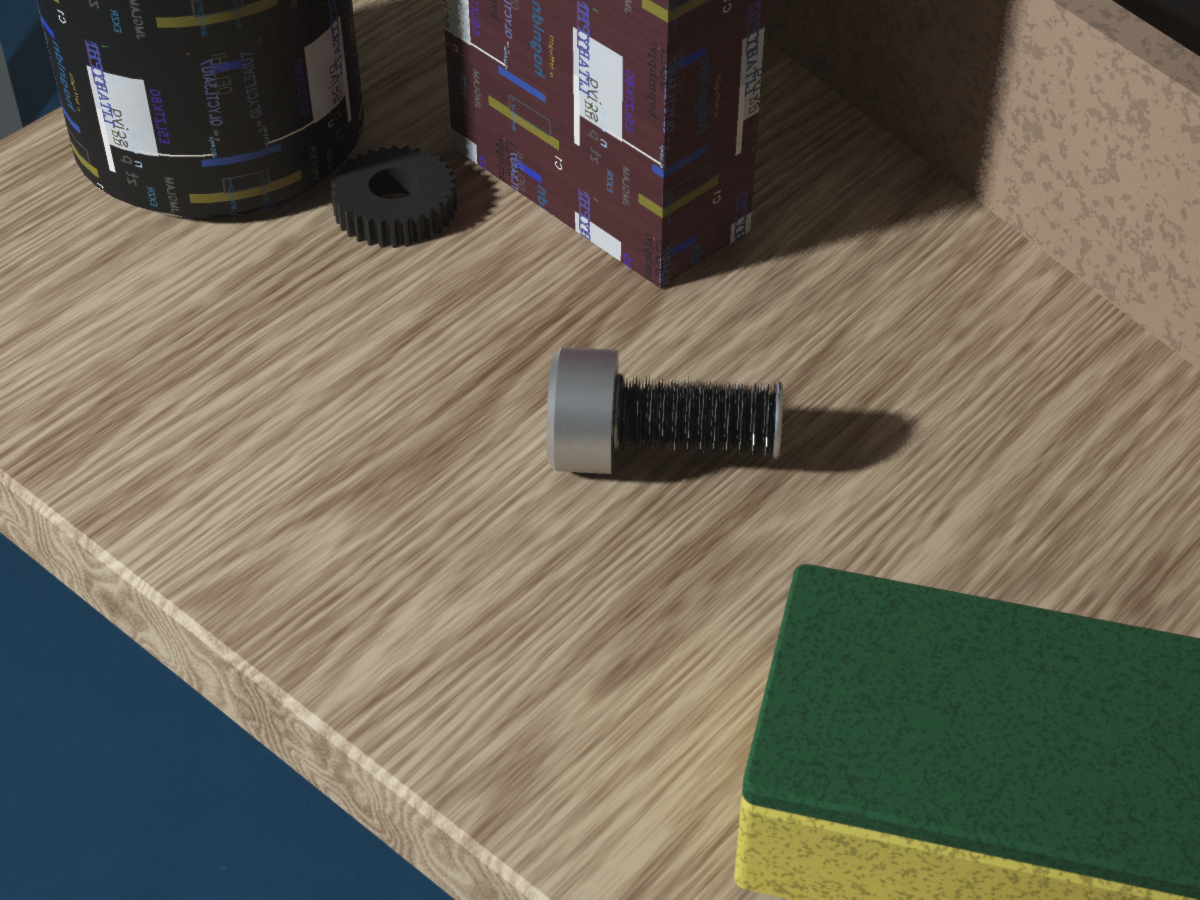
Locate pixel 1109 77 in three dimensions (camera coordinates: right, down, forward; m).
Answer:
(0.131, -0.096, 0.506)

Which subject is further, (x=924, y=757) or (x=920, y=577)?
(x=920, y=577)

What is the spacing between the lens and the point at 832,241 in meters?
0.560

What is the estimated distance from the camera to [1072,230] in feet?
1.781

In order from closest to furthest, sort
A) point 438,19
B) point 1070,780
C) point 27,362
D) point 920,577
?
1. point 1070,780
2. point 920,577
3. point 27,362
4. point 438,19

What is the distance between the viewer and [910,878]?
0.392 meters

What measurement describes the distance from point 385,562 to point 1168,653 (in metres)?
0.184

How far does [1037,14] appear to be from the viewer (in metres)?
0.519

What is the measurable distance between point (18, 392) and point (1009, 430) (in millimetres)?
259

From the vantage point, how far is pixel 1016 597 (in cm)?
46.8

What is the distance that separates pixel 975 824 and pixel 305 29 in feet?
0.939

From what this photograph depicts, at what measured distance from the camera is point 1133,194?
0.516 meters

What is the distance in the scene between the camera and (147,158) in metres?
0.546

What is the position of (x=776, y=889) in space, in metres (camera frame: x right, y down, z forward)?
(0.037, 0.091, 0.407)

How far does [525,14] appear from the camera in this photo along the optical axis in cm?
52.6

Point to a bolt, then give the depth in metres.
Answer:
[652,415], 0.483 metres

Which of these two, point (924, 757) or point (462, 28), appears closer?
point (924, 757)

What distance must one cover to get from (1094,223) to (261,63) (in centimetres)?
22.9
